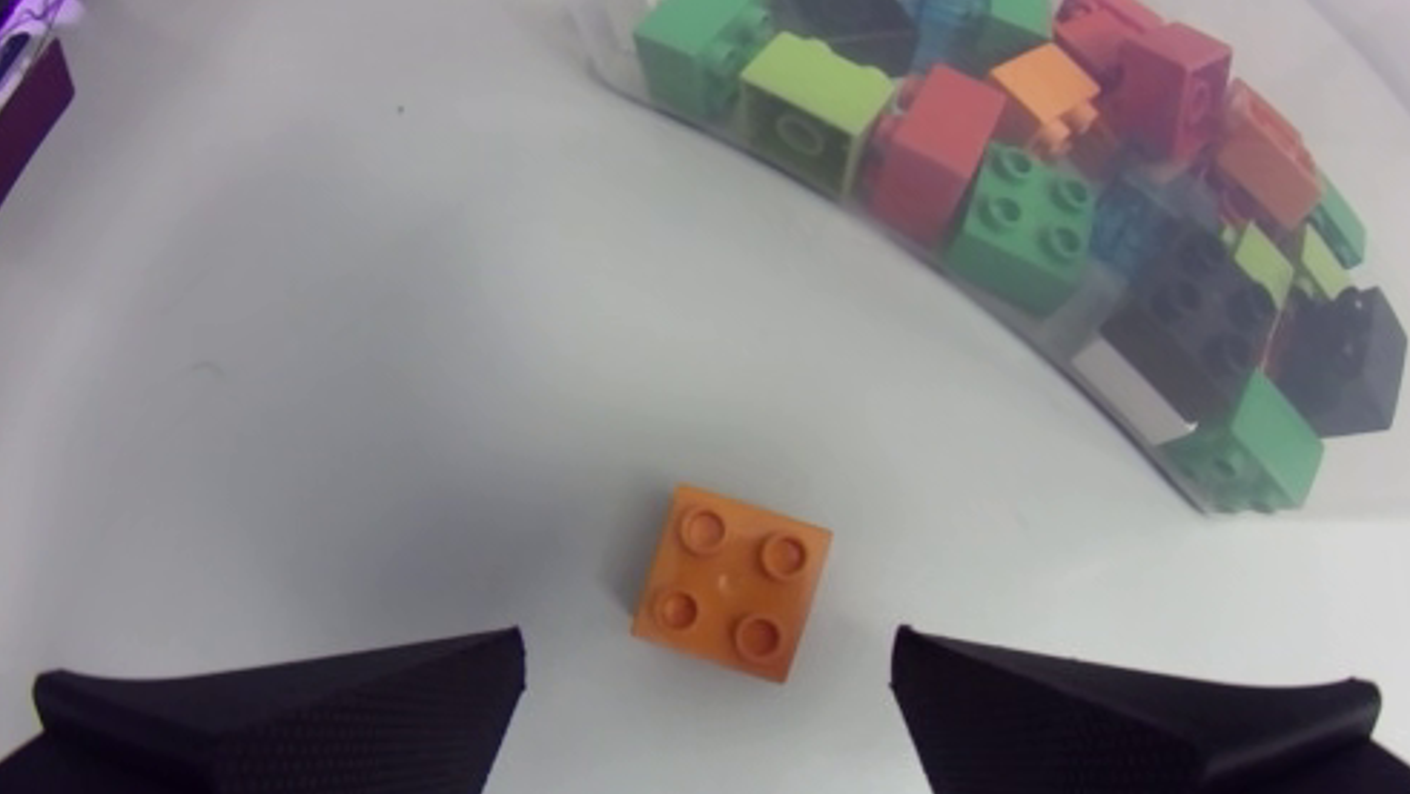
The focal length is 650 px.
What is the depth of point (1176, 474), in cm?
13.6
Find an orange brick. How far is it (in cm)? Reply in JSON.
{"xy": [729, 580], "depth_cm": 12.3}
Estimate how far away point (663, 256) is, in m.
0.156
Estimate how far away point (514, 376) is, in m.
0.152
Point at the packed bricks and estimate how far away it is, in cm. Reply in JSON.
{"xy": [1119, 167], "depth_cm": 8.0}
